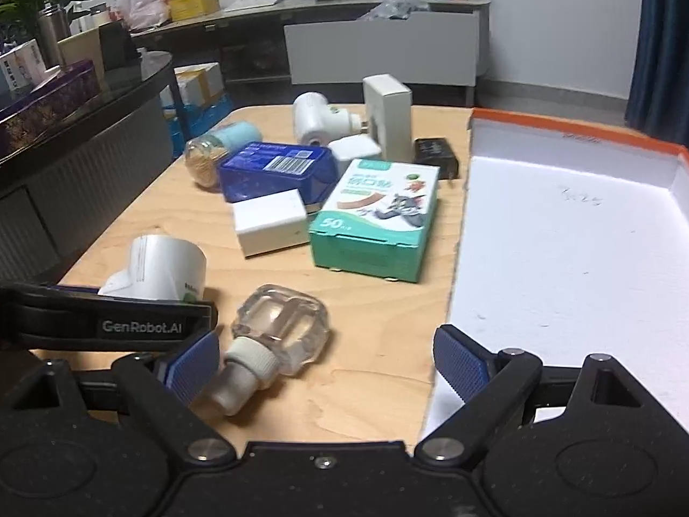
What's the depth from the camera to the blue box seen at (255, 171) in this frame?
roughly 305 millimetres
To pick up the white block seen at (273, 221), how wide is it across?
roughly 48 millimetres
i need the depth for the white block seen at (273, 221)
roughly 262 millimetres
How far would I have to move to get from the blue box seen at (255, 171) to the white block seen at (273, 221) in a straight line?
roughly 63 millimetres
